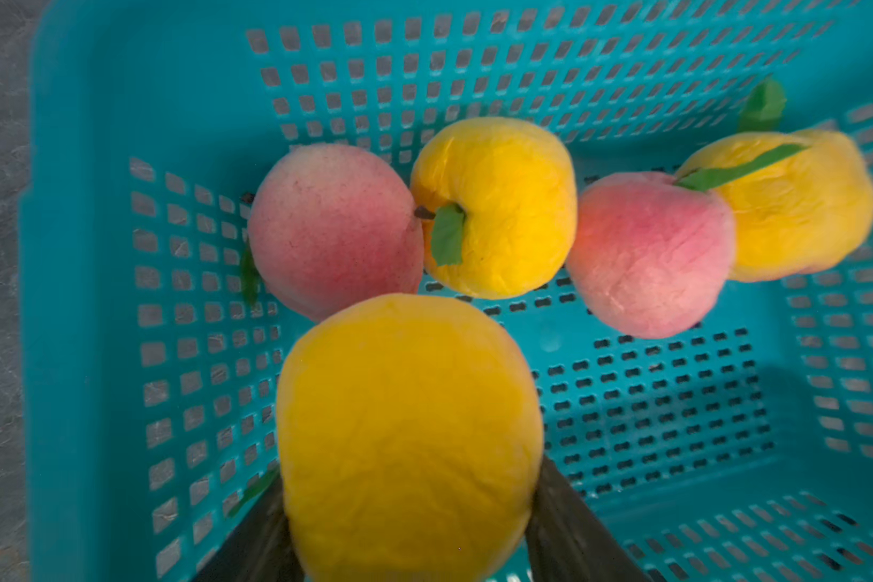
Can you tell me how I should move the hand, sideways, vertically and forward or back, to get to the pink peach near <335, 230> in cm?
The move is 2.9 cm to the left, 4.0 cm up and 5.8 cm forward.
I'm aiming for the teal basket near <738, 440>: left or right from here?
That's right.
Along the direction of approach, how far does the teal basket lie ahead of the tips in cm?
About 8.1 cm along the axis.
